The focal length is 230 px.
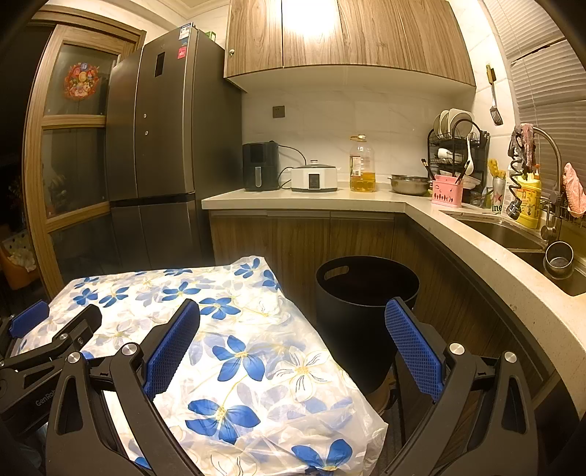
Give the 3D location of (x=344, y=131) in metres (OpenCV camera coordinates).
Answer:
(0.353, -0.723, 1.368)

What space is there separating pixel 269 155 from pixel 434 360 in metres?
1.392

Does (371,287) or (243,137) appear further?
(243,137)

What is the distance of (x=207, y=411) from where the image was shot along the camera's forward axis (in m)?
0.234

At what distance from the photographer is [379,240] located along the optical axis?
0.989 meters

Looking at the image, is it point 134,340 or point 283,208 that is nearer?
point 134,340

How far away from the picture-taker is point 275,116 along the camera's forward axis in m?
1.426

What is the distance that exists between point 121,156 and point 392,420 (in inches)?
67.04

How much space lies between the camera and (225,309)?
1.541 ft

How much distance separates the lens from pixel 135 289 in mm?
512

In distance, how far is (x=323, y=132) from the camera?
4.581 ft

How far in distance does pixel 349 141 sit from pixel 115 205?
62.67 inches

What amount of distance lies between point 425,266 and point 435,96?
1.311 meters

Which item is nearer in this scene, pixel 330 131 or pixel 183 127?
pixel 183 127

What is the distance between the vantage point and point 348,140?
1380 millimetres

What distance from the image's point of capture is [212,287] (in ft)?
1.864

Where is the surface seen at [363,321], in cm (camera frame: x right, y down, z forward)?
(12.4, 14.1, 35.8)

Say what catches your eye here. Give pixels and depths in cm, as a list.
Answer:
- round black trash bin [361,311]: 35.2 cm
- floral-covered table [234,351]: 34.8 cm
